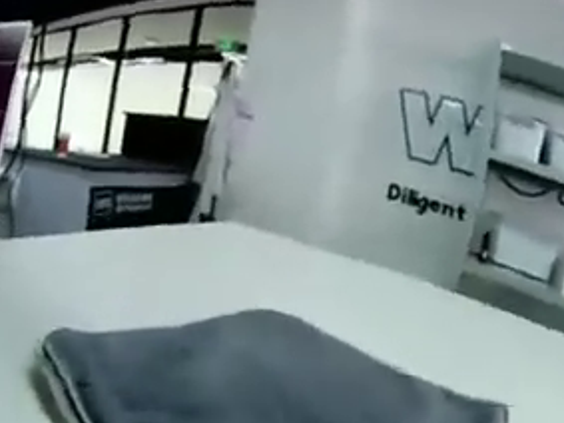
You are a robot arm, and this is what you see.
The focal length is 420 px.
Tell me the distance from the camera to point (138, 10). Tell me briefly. Estimated at 4.11 m.
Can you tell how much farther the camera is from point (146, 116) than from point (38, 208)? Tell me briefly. Roughly 1.74 m farther from the camera.
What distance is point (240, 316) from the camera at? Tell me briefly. Somewhere near 0.51 m.
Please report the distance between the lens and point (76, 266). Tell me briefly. Estimated at 0.58 m.
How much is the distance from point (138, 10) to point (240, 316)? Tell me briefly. Around 4.55 m, point to point.
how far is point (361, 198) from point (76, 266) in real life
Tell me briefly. 2.35 m
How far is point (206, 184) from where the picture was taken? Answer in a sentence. I'd say 2.70 m.
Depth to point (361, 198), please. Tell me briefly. About 2.77 m from the camera.
